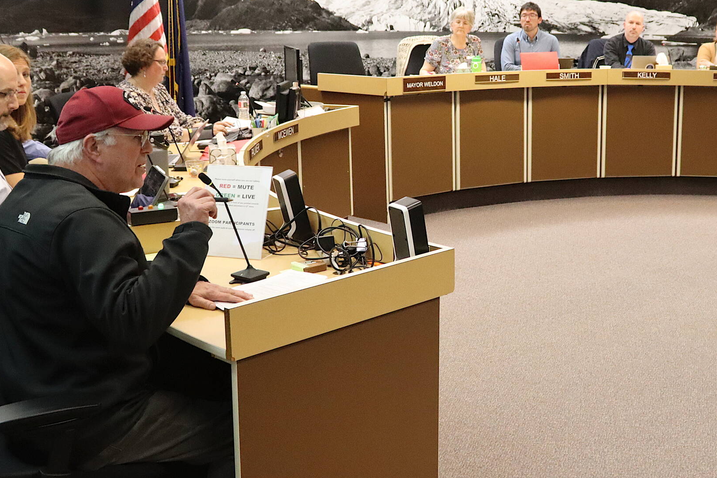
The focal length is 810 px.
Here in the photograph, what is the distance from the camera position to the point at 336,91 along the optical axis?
6.30 m

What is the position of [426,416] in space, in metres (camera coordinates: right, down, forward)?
(0.18, 0.47, 2.12)

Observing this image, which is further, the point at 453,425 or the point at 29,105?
the point at 29,105

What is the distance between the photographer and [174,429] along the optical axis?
5.84 feet

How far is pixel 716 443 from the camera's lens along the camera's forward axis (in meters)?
2.77

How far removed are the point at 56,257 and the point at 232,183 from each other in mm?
889

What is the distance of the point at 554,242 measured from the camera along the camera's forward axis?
5402mm

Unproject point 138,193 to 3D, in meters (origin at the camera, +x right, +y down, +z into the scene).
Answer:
(-0.78, -0.16, 2.86)

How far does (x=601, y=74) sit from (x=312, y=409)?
5437mm

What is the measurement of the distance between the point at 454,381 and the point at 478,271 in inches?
62.9

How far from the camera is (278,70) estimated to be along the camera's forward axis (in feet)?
26.7

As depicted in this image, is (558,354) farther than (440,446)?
Yes

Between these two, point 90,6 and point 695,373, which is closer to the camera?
point 695,373

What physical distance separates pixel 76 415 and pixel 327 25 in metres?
7.38

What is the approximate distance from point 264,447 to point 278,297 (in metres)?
0.34

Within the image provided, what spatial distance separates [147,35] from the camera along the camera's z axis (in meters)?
6.52

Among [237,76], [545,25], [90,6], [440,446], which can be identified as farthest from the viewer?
[545,25]

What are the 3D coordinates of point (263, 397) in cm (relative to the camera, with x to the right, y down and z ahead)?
(-21, 35, 175)

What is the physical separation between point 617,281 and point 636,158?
258cm

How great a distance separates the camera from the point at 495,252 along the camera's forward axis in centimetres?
519

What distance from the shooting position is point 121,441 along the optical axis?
1720 millimetres

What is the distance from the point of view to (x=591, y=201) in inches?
264

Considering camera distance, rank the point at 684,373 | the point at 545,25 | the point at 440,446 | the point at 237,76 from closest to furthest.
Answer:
the point at 440,446, the point at 684,373, the point at 237,76, the point at 545,25
